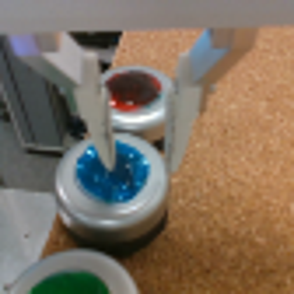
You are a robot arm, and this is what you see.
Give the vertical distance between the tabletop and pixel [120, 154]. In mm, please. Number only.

44

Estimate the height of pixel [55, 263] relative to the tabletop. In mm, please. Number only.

36

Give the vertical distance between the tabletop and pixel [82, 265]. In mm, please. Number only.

36

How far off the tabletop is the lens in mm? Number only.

207

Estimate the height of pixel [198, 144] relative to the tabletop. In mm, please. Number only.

0

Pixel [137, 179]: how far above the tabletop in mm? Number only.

41

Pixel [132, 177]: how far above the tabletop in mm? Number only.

42

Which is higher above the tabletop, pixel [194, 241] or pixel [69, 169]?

pixel [69, 169]

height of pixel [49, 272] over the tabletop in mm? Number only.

37

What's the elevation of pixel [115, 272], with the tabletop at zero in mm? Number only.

35

